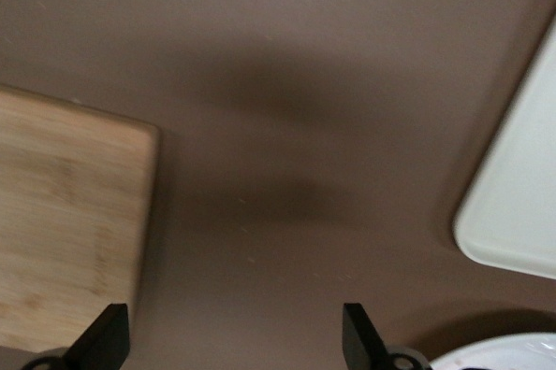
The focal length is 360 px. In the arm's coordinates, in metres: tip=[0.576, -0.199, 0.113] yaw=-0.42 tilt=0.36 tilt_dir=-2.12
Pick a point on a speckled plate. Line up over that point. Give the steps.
Speckled plate: pixel (523, 357)
Going straight down, the gripper lands at: (252, 187)
Error right in the picture ≈ 0.240 m
Error up in the picture ≈ -0.164 m
Picture right, in the arm's axes = (cos(yaw), sin(yaw)) = (cos(-0.42), sin(-0.42)) = (0.913, -0.408)
Picture up, in the arm's axes = (-sin(yaw), cos(yaw)) = (0.408, 0.913)
Move = error right × picture right + error up × picture up = 0.240 × (0.913, -0.408) + (-0.164) × (0.408, 0.913) = (0.152, -0.248) m
Goal = tip + move = (0.576, -0.199) + (0.152, -0.248) = (0.728, -0.447) m
Distance to move = √(0.152² + (-0.248)²) = 0.291 m
Already lined up (within 0.02 m)? 0.291 ≥ 0.02, so no
